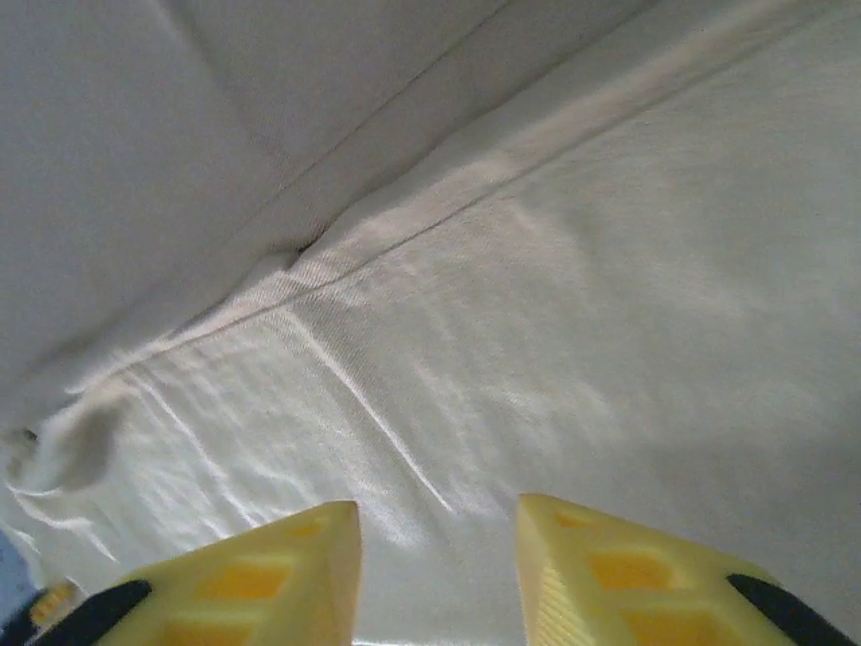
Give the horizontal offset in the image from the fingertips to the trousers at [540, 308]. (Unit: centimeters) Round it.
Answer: Right: 3cm.
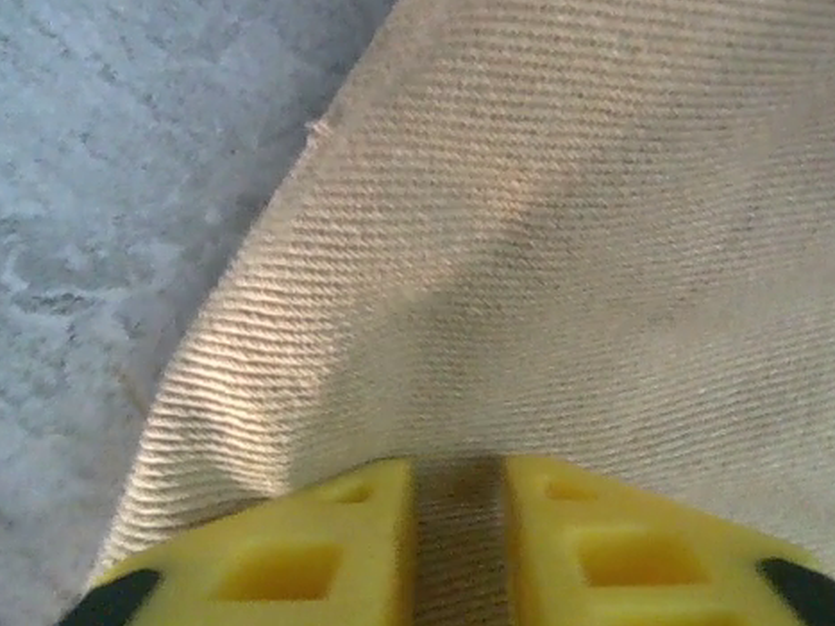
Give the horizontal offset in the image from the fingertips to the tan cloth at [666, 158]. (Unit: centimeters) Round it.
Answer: Right: 3cm.
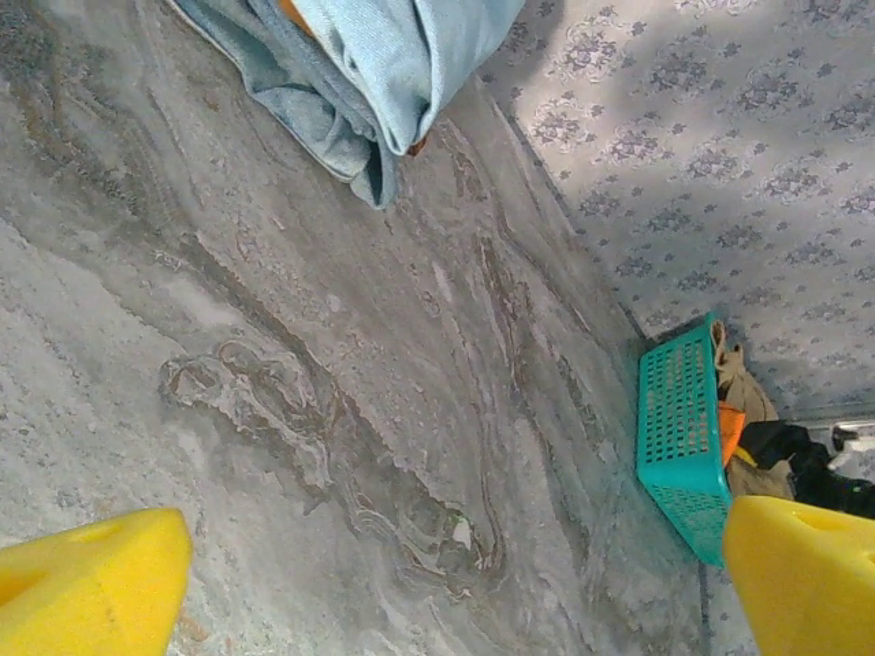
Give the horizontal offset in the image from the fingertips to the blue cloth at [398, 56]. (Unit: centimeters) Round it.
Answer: Left: 3cm.
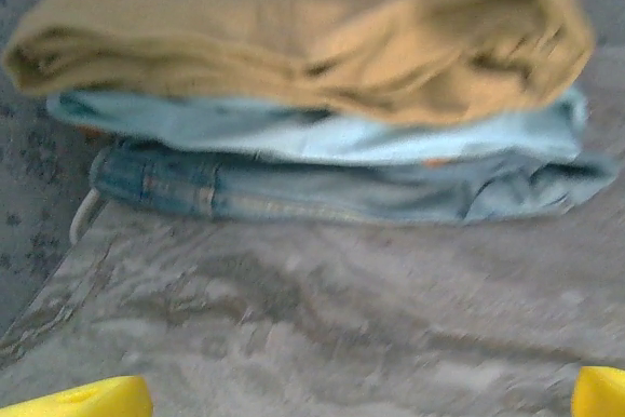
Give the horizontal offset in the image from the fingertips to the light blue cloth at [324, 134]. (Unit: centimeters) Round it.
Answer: Left: 2cm.
